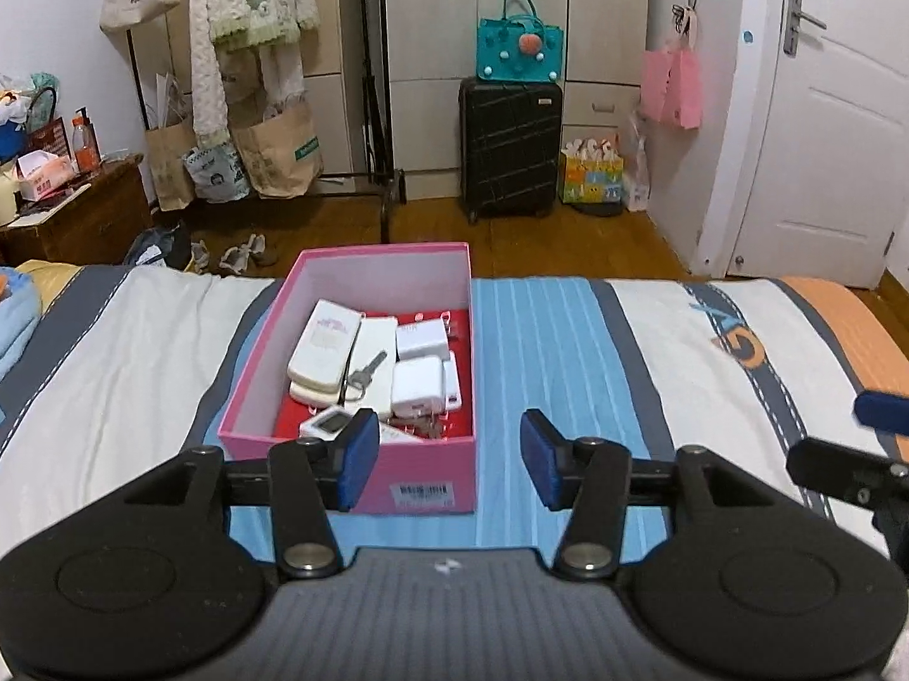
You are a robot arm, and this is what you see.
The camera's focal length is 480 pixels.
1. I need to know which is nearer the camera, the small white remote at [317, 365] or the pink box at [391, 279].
small white remote
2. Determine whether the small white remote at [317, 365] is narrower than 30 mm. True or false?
False
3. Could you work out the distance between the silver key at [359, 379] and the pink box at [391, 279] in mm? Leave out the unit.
144
